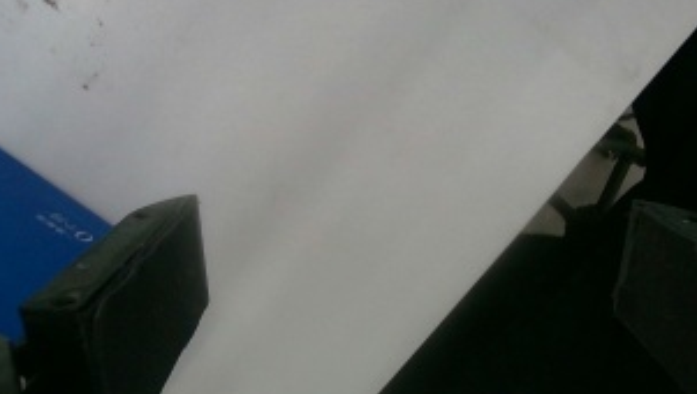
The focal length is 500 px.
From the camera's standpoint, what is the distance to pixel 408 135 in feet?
0.863

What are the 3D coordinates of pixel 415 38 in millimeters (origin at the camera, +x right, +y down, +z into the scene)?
(34, -81, 254)

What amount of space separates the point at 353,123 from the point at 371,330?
115 mm

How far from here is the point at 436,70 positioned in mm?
257

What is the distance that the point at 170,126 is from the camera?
0.844 ft

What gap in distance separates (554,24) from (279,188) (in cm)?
16.7

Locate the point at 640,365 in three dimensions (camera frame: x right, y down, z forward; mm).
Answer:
(219, 126, 371)

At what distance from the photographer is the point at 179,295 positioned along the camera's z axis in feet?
0.291

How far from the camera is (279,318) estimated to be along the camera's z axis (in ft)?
0.916

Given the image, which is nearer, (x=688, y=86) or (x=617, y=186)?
(x=688, y=86)

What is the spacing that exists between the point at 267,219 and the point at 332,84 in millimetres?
78

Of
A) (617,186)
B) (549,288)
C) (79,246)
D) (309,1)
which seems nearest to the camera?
(79,246)

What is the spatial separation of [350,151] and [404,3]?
7.9 centimetres

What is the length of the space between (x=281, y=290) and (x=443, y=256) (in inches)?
3.57

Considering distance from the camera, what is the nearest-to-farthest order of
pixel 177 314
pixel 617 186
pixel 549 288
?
pixel 177 314, pixel 549 288, pixel 617 186

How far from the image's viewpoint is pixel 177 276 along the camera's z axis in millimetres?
87

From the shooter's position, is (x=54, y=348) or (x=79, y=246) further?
(x=79, y=246)

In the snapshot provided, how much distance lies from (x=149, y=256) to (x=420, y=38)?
210mm

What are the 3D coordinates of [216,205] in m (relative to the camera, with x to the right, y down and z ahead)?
(-0.069, 0.004, 0.266)

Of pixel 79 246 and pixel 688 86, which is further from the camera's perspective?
pixel 688 86

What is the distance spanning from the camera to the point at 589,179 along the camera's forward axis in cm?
87.9

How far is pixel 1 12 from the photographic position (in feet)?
0.800

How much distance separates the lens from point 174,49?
9.85 inches
